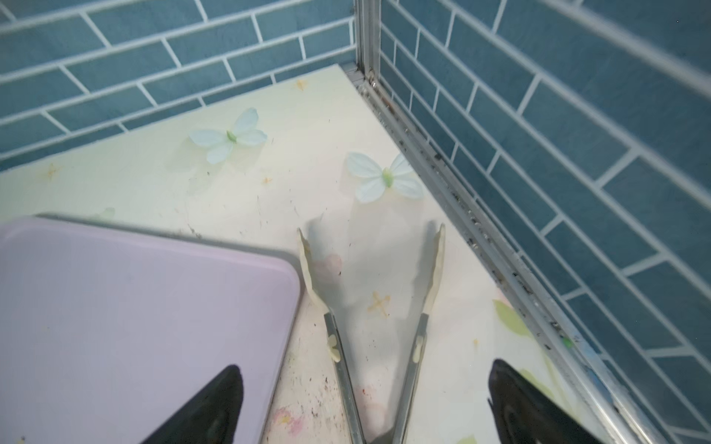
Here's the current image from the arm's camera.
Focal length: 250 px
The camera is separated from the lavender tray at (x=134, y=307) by 25.9 centimetres.
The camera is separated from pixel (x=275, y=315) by 25.1 centimetres.
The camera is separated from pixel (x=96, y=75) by 33.7 centimetres.
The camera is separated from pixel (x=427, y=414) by 21.3 centimetres.
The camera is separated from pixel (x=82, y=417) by 21.7 centimetres.
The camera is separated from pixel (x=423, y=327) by 23.6 centimetres.
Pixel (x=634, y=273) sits 20.4 centimetres from the camera.
